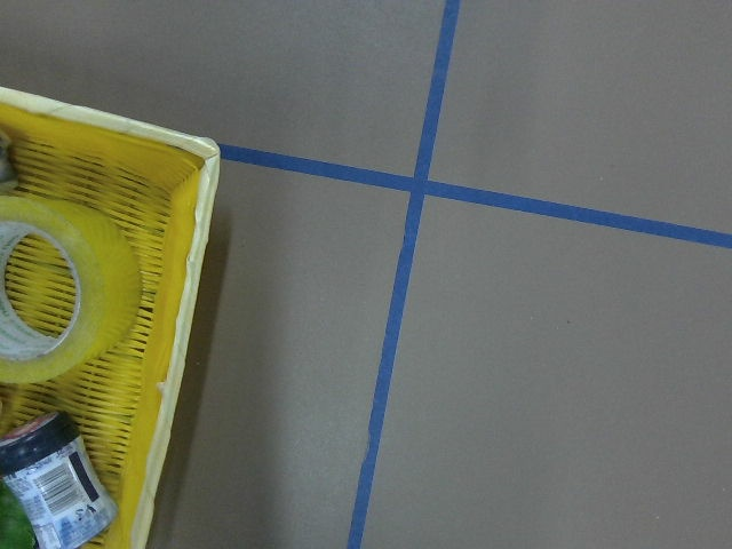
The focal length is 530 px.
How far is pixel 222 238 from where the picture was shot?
371 mm

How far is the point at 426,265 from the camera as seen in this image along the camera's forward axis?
0.38 meters

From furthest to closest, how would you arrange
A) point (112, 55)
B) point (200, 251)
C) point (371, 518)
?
1. point (371, 518)
2. point (112, 55)
3. point (200, 251)

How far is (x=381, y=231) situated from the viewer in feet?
1.23

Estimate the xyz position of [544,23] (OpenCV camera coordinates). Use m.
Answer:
(0.125, -0.174, 0.367)

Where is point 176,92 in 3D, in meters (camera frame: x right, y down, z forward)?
(-0.130, -0.124, 0.362)

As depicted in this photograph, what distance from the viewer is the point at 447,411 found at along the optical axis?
391 millimetres

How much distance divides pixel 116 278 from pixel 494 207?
258mm

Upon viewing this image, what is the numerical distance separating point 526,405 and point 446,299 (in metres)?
0.10

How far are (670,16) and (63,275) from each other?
46.4cm

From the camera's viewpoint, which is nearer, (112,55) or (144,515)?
(144,515)

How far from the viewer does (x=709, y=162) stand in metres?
0.38

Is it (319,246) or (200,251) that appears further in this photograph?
(319,246)

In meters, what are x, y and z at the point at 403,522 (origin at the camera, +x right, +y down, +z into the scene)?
(0.028, 0.188, 0.397)

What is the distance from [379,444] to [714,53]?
37.1 cm

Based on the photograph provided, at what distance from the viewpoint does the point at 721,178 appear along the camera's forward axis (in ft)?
1.25

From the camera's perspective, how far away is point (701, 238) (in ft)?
1.27

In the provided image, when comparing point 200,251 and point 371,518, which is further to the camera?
point 371,518

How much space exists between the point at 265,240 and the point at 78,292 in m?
0.12

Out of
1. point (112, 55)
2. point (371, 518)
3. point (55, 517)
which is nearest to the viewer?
point (55, 517)

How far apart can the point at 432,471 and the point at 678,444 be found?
0.19 metres

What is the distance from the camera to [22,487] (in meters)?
0.33

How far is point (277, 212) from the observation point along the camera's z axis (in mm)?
371
